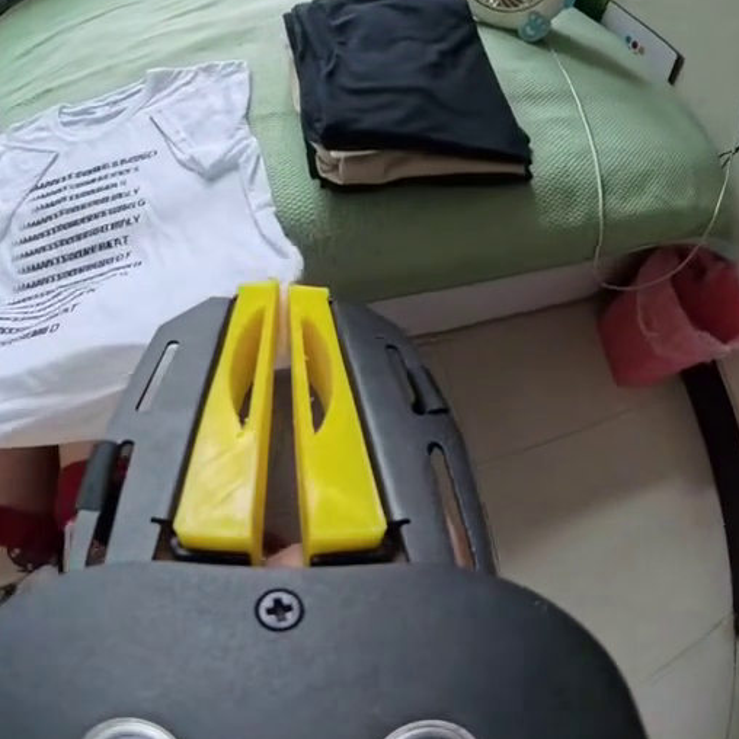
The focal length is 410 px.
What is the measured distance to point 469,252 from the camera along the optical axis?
1.722ft

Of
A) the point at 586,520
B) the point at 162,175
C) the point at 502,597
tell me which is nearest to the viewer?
the point at 502,597

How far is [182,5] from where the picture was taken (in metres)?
0.685

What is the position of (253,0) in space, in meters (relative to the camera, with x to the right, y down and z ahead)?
(-0.240, -0.867, 0.680)

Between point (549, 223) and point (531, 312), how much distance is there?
0.533 meters

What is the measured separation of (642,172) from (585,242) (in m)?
0.171

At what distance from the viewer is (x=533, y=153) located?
1.708 feet

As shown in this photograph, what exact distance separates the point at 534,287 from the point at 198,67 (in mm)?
794

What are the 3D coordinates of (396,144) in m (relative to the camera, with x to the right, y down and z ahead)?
(0.037, -0.242, 0.402)

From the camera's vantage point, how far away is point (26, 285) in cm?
41.2

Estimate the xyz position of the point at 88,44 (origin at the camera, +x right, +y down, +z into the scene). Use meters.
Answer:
(-0.653, -0.769, 0.607)

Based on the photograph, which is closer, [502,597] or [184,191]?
[502,597]

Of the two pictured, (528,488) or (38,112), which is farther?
(528,488)

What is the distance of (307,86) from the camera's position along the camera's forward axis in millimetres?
420

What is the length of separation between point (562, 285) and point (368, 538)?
92.5 centimetres

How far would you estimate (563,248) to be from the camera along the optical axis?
0.562 meters

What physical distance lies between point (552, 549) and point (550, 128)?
82.9 centimetres

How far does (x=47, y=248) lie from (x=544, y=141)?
752 mm

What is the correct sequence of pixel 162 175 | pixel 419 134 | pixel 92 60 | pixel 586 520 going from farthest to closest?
pixel 586 520
pixel 92 60
pixel 162 175
pixel 419 134

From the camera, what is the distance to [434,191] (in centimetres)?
48.9

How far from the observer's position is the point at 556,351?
99.4cm

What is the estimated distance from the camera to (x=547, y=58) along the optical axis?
0.611 metres

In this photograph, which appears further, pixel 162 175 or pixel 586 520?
pixel 586 520
